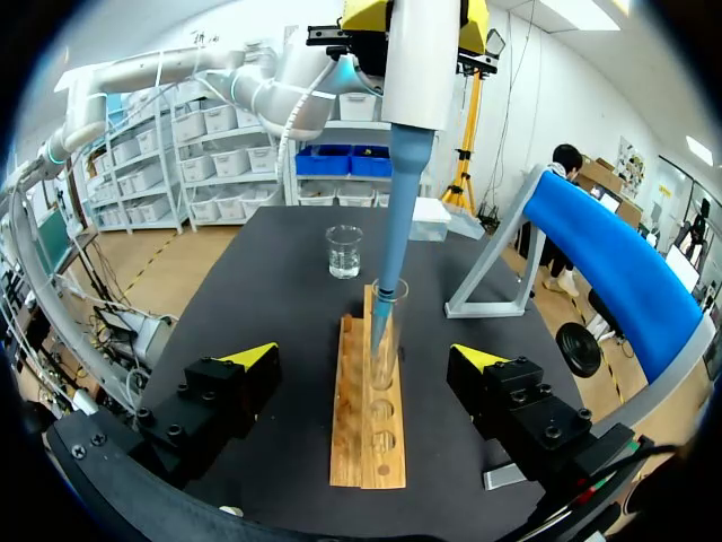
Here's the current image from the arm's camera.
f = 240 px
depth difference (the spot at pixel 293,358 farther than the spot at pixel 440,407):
52 millimeters
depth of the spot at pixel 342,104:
1440 millimeters
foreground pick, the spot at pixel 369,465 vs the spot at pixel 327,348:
the spot at pixel 369,465
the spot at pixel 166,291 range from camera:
1332 millimeters
